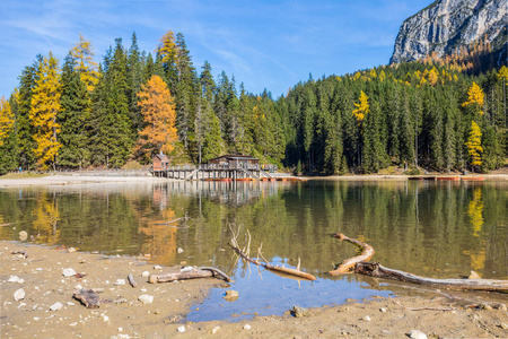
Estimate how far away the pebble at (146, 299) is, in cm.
707.4
